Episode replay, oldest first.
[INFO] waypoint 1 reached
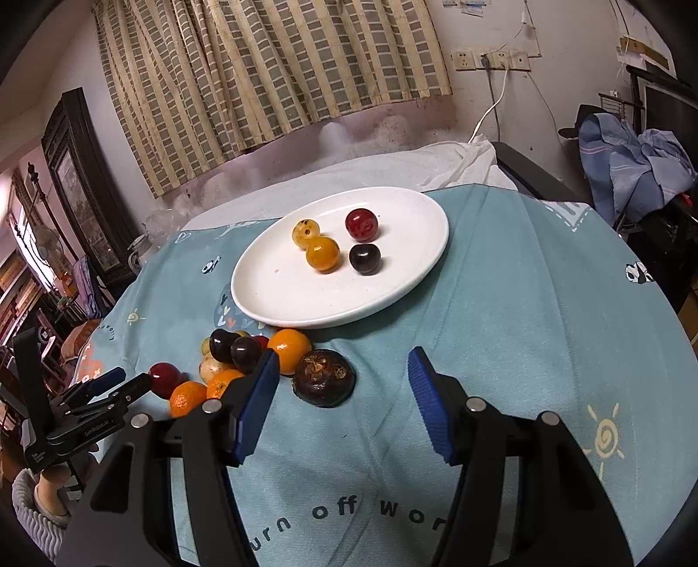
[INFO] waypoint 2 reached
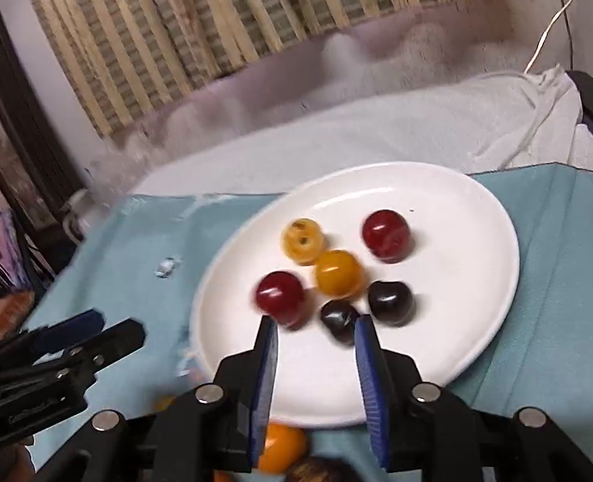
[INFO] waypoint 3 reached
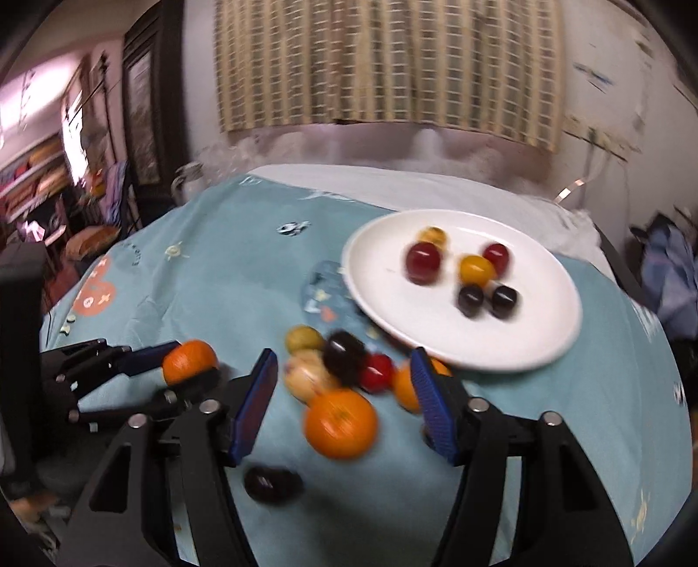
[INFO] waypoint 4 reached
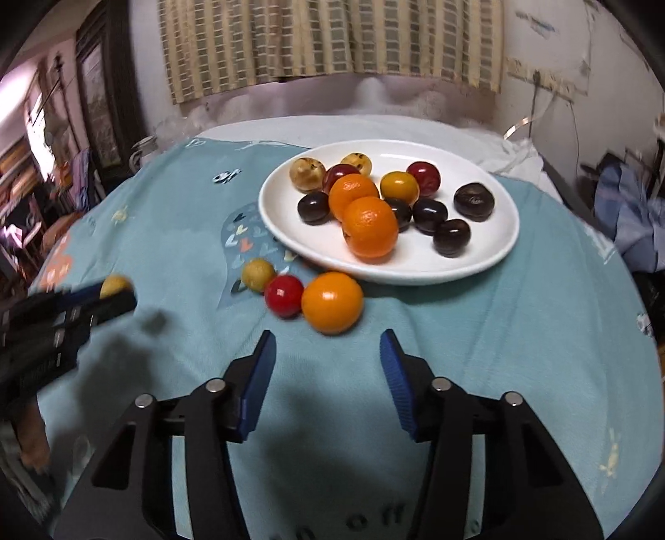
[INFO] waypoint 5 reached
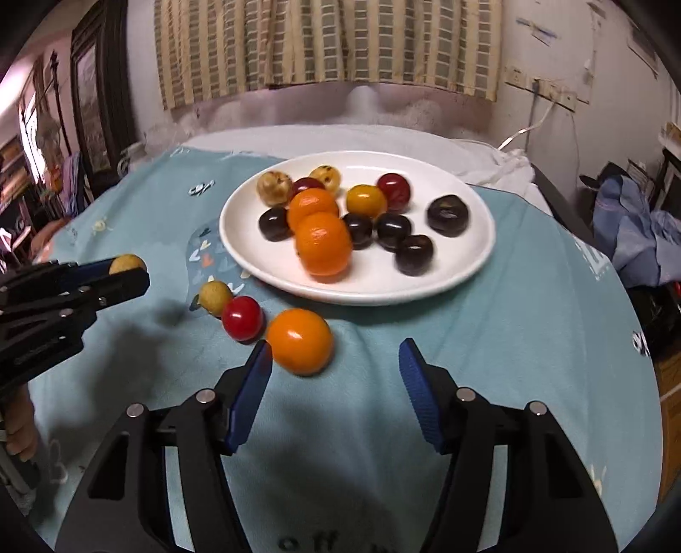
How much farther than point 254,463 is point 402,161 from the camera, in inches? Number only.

7.7

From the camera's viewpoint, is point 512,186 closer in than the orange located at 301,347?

no

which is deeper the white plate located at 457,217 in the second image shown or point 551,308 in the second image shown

white plate located at 457,217 in the second image shown

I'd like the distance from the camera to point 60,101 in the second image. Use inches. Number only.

50.0

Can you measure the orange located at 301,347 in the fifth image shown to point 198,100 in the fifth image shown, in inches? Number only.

49.7

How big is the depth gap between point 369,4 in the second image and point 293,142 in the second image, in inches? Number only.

6.9

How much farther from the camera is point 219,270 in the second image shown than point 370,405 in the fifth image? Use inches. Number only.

7.6

